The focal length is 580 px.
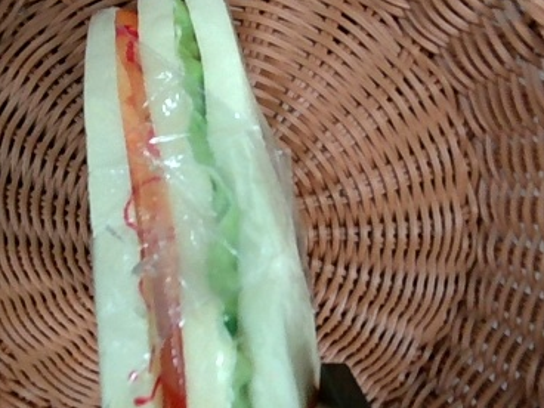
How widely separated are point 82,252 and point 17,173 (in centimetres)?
4.1

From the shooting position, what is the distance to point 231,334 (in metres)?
0.141

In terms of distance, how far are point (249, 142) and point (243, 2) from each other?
0.078 meters

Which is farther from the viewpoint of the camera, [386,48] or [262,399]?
[386,48]

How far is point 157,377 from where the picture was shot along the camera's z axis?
0.139 m

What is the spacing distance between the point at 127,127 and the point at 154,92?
12mm

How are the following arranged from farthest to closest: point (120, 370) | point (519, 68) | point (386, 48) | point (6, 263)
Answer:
point (6, 263) > point (386, 48) > point (519, 68) > point (120, 370)

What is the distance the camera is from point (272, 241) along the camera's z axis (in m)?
0.146

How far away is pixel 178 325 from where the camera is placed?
0.140 meters

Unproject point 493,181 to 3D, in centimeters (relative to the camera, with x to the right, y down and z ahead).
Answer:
(8.3, -0.9, 22.1)

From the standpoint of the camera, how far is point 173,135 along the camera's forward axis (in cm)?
14.8

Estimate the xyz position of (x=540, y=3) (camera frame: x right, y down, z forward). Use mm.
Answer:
(76, -57, 165)

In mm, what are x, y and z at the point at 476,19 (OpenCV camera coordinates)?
(65, -59, 185)

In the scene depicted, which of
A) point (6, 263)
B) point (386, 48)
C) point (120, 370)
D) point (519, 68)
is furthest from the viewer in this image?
point (6, 263)

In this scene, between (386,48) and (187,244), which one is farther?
(386,48)

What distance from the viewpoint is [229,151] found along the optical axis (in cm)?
14.9

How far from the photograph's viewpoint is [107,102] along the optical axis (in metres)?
0.150

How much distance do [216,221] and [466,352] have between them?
139mm

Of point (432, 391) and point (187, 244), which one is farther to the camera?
point (432, 391)

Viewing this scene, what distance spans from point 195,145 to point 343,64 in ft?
0.282

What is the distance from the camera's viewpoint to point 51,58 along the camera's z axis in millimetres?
210

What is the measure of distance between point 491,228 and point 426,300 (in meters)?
0.038

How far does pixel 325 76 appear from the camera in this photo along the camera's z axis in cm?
21.0
